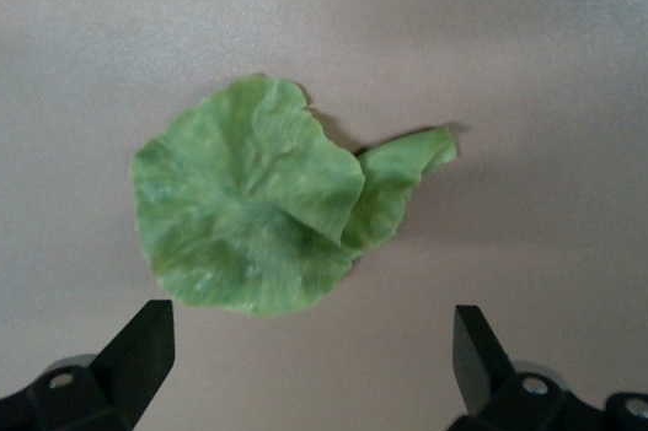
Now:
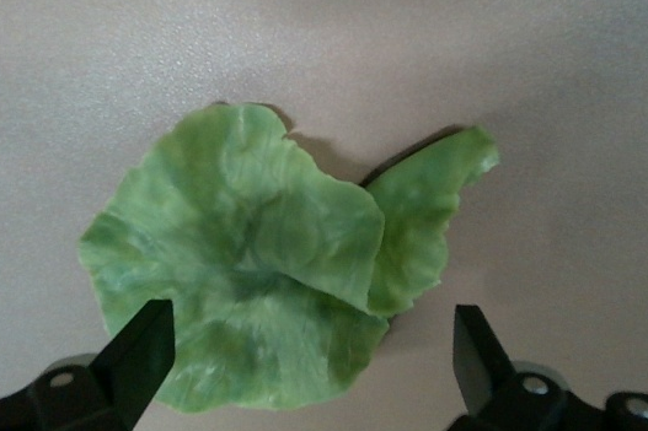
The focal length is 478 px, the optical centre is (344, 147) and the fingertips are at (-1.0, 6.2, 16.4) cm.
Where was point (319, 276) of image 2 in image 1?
[308, 215]
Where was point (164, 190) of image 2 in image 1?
[209, 129]
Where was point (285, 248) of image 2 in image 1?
[288, 190]
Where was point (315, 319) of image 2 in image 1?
[298, 248]
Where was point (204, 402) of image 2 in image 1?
[200, 299]
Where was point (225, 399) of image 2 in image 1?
[216, 300]
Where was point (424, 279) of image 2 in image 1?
[384, 229]
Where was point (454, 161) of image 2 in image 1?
[422, 150]
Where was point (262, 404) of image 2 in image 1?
[243, 310]
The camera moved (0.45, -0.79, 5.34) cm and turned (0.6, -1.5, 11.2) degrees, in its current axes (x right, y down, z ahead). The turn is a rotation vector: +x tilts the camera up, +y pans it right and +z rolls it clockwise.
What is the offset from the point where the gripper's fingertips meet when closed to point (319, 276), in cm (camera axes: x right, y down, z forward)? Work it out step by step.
Same point in image 1: (308, 215)
Lens distortion: small
Corrected for the turn = (308, 215) rotated by (-0.6, 1.5, -11.2) degrees = (335, 224)
Shift in y = 224 − 276 = -52 px
Pixels from centre = 224 − 147 = 77 px
Depth = (focal length × move down − pixels from centre × move ahead) / shift = (478 × (-0.79) − 77 × 5.34) / (-52) = (-377.62 − 411.18) / (-52) = -788.8 / (-52) = 15.2 cm
Right of the camera = (x − centre x) × depth / focal length = (319 − 344) × 15.2 / 478 = -0.8 cm
Down from the camera = (y − centre y) × depth / focal length = (276 − 147) × 15.2 / 478 = 4.1 cm
From the fingertips = (right, down, depth) − fingertips = (-0.8, 4.1, 15.2) − (-1.0, 6.2, 16.4) = (0.2, -2.1, -1.2) cm
Between the fingers? no
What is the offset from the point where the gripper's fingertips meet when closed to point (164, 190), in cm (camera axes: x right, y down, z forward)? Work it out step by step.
Same point in image 1: (209, 129)
Lens distortion: small
Corrected for the turn = (209, 129) rotated by (-0.6, 1.5, -11.2) degrees = (222, 159)
Shift in x = 222 − 164 = 58 px
Pixels from centre = 222 − 344 = -122 px
Depth = (focal length × move right − pixels from centre × move ahead) / shift = (478 × 0.45 − (-122) × 5.34) / 58 = (215.1 − (-651.48)) / 58 = 866.58 / 58 = 14.9 cm
Right of the camera = (x − centre x) × depth / focal length = (164 − 344) × 14.9 / 478 = -5.6 cm
Down from the camera = (y − centre y) × depth / focal length = (190 − 147) × 14.9 / 478 = 1.3 cm
From the fingertips = (right, down, depth) − fingertips = (-5.6, 1.3, 14.9) − (-1.0, 6.2, 16.4) = (-4.6, -4.9, -1.5) cm
Between the fingers? no
